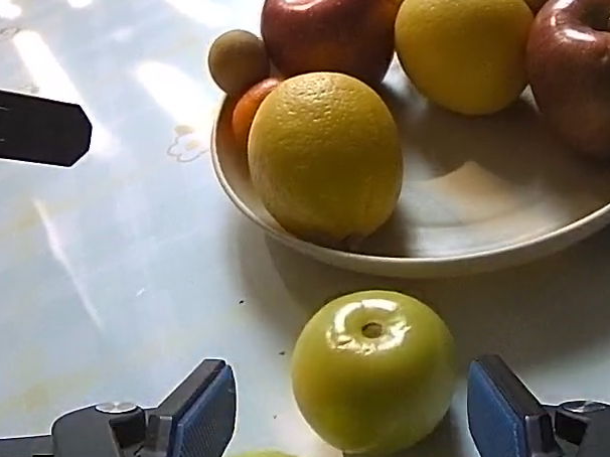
camera depth of the green apple @ 376,371: 7.6 inches.
width of the green apple @ 376,371 in scene: 1.9 inches.
